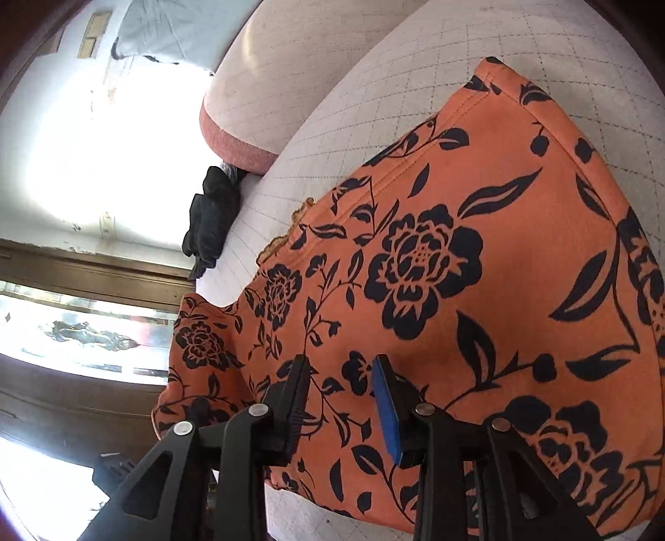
**Pixel (132,308): less than 50 centimetres from camera? Yes or no?**
no

**I'd like the distance from the camera to pixel (491,378). No need to be exact. Write numbers in words.**
nine centimetres

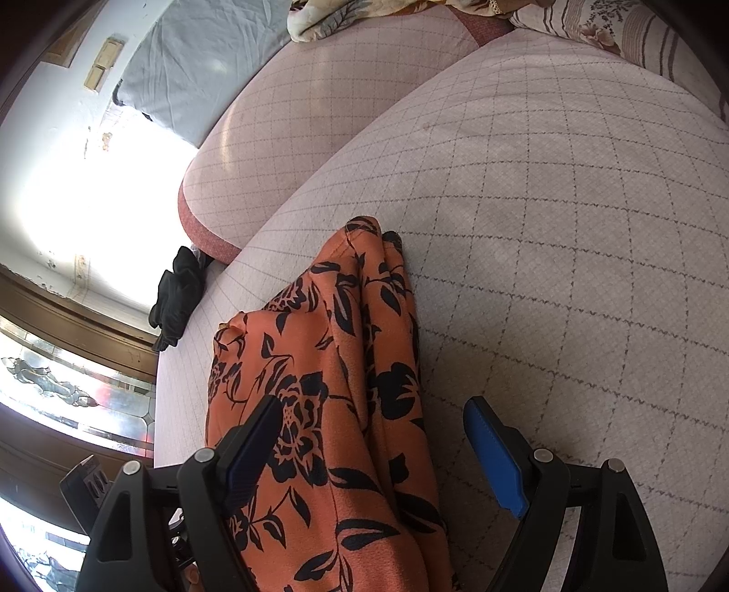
**Pixel (306,222): less than 44 centimetres from camera? Yes or no?**
yes

**I'd like the distance from the camera to pixel (192,408). No need to be exact. Write numbers in words.**
forty-two centimetres

